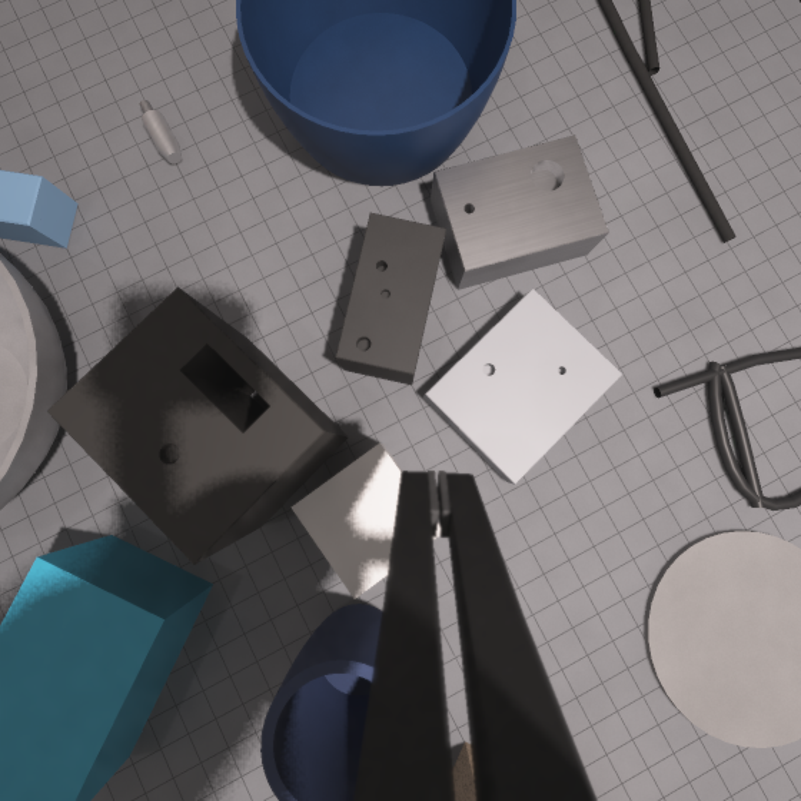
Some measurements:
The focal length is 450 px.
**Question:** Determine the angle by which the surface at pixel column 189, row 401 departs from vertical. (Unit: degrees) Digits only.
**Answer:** 90

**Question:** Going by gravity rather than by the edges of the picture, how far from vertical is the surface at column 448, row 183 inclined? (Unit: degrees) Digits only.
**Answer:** 89

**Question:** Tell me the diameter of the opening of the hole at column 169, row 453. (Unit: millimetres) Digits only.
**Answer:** 7

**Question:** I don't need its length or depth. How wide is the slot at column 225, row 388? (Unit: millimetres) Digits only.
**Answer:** 14

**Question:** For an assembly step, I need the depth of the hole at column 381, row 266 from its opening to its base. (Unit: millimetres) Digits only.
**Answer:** 7

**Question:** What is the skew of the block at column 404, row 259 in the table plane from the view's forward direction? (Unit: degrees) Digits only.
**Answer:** 10

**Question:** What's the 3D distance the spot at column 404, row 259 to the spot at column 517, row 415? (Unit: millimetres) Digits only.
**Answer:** 92

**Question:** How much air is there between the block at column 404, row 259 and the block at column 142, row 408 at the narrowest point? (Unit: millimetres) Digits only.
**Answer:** 23

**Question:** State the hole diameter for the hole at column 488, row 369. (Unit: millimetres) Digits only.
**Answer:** 6

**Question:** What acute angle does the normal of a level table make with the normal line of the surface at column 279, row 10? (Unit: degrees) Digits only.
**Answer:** 79

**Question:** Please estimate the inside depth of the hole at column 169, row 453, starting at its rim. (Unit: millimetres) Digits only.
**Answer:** 5

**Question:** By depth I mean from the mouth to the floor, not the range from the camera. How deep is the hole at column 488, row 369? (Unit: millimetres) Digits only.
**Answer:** 5

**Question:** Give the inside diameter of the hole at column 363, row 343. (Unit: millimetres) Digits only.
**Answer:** 7

